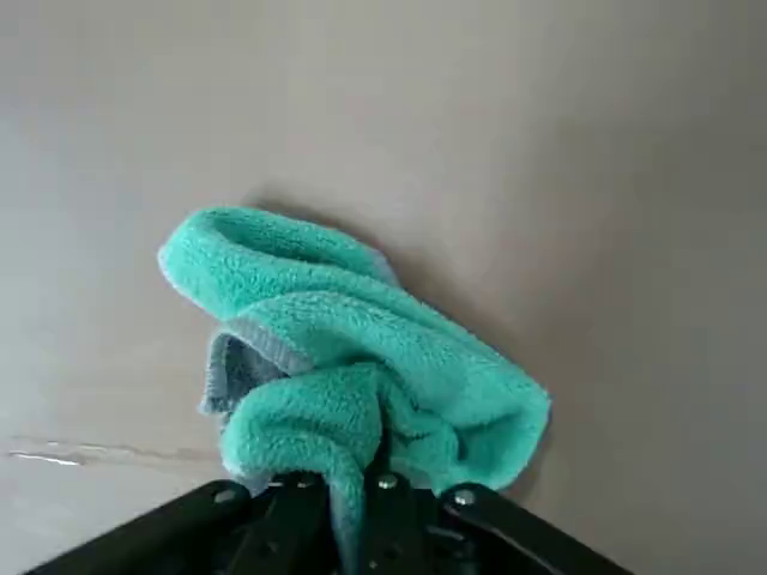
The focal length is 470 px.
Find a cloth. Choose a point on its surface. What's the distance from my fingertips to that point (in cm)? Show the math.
Where the fingertips would meet: pixel (360, 444), depth: about 15.6 cm
Cloth: pixel (328, 359), depth: about 13.1 cm
Forward = object depth - fingertip depth = 13.1 - 15.6 = -2.5 cm
Right of the fingertips: about -0.8 cm
Down from the fingertips: about -3.2 cm
Distance = sqrt(forward^2 + right^2 + down^2) = sqrt((-2.5)^2 + (-0.8)^2 + (-3.2)^2) = 4.1 cm
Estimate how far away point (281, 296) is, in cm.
13.2
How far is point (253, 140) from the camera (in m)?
0.171
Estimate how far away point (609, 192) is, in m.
0.136
